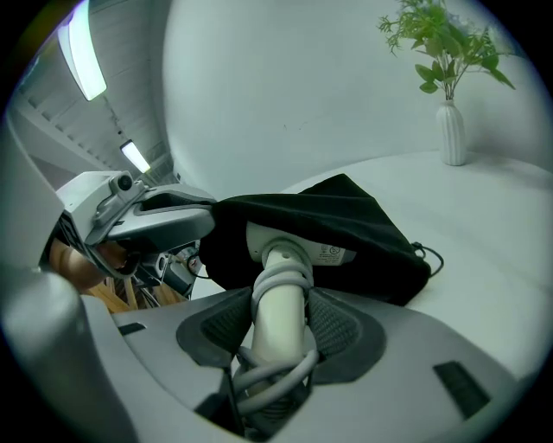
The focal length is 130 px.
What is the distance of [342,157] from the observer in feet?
1.320

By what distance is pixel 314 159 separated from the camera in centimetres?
48.1

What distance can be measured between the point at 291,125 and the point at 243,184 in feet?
2.150

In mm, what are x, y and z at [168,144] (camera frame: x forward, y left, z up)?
(1913, 2158, 1541)

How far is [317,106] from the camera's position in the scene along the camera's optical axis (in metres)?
0.329

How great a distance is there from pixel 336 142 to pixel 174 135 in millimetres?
2085

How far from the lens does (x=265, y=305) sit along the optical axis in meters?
0.081

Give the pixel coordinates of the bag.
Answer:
(346, 215)

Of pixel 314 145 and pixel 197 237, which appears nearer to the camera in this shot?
pixel 197 237

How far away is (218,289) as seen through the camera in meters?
0.260

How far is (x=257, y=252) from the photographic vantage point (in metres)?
0.138

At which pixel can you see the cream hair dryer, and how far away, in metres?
[281,307], 0.079 metres

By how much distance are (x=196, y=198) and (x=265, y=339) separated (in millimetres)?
125

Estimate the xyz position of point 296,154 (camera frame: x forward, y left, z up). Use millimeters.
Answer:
(518, -85, 287)

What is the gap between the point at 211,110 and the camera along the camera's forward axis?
2.045 ft

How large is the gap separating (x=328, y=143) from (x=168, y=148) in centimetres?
322.7

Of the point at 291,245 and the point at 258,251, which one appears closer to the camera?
the point at 291,245

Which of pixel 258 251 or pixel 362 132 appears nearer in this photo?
pixel 258 251

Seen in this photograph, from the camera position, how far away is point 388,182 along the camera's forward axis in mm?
222
